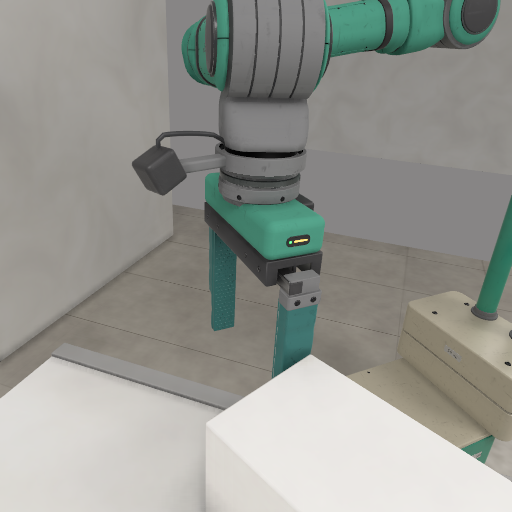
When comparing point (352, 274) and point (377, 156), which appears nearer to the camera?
point (352, 274)

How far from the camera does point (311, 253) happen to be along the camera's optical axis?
1.053 ft

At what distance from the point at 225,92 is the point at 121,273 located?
7.228 ft

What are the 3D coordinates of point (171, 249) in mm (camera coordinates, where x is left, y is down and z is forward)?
(512, -39, 2677)

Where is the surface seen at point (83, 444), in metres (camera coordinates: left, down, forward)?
(0.138, 0.150, 0.353)

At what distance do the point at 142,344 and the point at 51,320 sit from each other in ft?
1.441

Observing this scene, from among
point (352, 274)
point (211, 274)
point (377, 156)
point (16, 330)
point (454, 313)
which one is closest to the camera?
point (211, 274)

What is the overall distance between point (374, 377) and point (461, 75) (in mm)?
4170

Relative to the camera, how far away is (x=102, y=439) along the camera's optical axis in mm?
358

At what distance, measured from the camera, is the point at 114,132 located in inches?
82.68

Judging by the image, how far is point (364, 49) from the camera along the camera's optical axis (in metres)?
0.726

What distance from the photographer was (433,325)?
1.362 m

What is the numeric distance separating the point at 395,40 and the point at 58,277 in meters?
1.680

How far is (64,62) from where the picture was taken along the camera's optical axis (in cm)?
172.7

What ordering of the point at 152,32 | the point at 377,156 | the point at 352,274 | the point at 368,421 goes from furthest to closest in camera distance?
the point at 377,156 > the point at 352,274 > the point at 152,32 > the point at 368,421

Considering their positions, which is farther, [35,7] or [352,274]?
[352,274]

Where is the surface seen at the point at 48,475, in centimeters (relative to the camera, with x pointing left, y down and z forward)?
(15.4, 16.2, 32.7)

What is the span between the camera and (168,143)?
259.0 centimetres

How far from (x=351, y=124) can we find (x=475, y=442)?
4357mm

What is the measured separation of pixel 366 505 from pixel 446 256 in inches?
110.92

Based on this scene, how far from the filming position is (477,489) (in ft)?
0.768

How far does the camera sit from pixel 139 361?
1757 millimetres

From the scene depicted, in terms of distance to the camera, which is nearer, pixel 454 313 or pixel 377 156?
pixel 454 313
